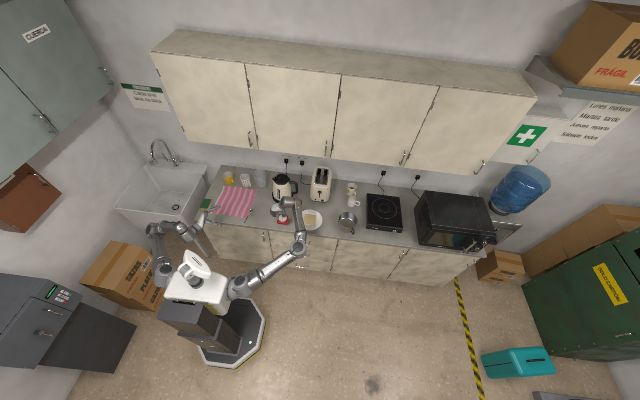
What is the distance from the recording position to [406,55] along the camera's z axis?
148.0 cm

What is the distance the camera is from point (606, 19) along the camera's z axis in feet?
3.610

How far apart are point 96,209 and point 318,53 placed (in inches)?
81.85

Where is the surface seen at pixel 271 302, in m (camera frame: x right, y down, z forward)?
(-0.479, 1.011, 2.497)

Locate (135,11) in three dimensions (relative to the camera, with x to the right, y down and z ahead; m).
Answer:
(-1.059, -1.082, 1.452)

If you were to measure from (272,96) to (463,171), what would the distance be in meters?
1.322

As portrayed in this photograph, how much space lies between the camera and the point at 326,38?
1.455 m

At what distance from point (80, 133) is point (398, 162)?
225.9 centimetres

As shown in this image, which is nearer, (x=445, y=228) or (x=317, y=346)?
(x=445, y=228)

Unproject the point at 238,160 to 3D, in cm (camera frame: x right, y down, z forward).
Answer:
(-74.6, -36.2, 231.8)

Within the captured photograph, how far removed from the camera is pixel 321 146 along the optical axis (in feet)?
5.463

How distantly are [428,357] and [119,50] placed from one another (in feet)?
11.075

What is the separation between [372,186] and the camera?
2.339 metres

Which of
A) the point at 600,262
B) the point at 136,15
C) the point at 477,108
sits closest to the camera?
the point at 477,108

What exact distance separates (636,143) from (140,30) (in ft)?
11.000

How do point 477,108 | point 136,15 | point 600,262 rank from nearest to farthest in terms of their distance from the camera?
point 477,108 < point 136,15 < point 600,262

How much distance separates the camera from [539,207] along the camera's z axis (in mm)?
2376

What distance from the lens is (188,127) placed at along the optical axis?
166.1cm

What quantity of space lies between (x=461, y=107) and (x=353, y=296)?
197.0cm

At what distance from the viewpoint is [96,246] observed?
206.4 centimetres

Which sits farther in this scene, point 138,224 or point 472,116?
point 138,224

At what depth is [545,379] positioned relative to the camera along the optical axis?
7.390 ft
